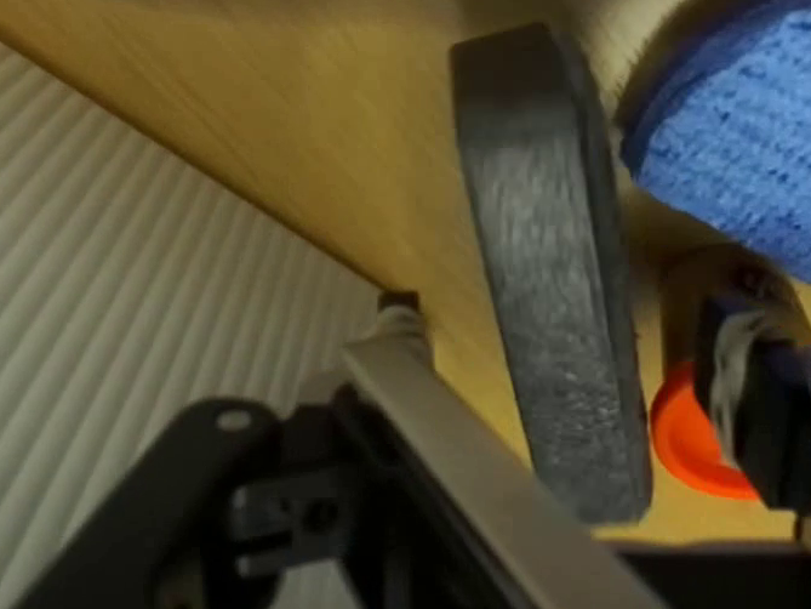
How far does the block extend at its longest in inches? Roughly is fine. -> About 4 inches, I think.
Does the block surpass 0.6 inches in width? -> yes
